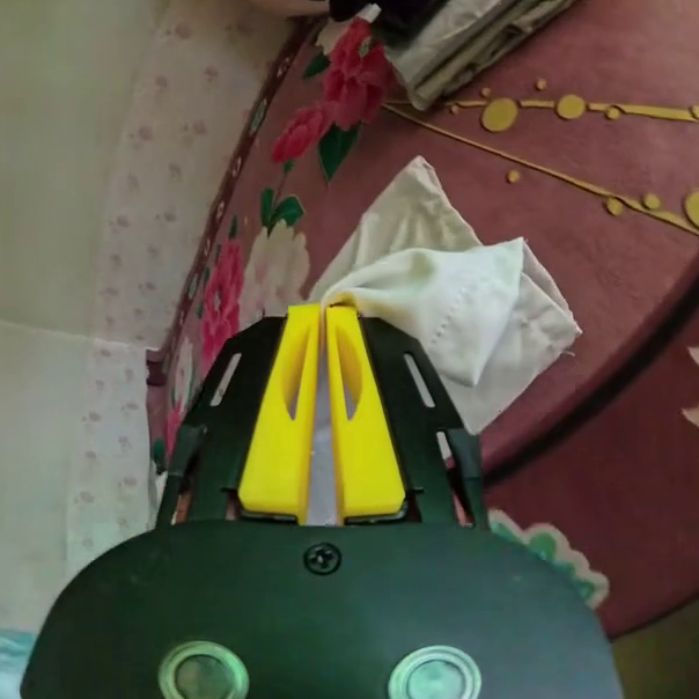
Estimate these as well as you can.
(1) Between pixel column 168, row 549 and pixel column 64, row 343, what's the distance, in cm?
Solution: 305.7 cm
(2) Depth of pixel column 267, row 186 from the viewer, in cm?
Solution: 103.4 cm
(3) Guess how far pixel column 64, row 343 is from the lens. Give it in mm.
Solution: 2050 mm
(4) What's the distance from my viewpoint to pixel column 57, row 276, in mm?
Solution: 1691 mm
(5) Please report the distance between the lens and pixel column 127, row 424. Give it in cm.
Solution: 205.6 cm
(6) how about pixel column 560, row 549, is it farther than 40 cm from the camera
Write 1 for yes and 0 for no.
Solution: 0
